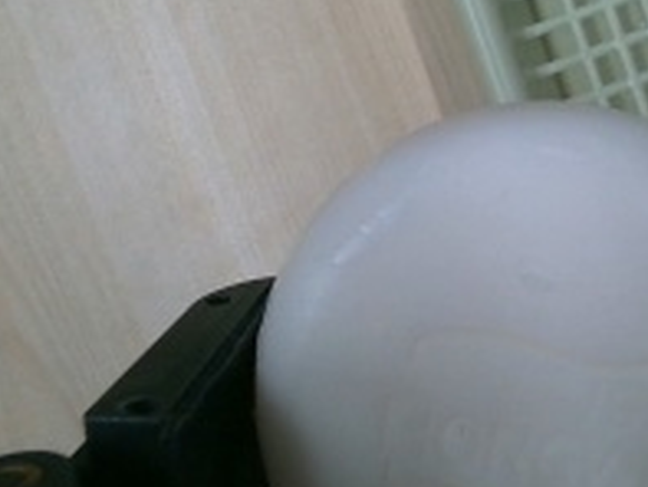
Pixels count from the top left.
> Checking: how far is the white rounded soap bar @ <547, 376> from my camera right now in millimeters?
63mm from the camera.
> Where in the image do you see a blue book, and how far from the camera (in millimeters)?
The camera can't see the blue book from here.
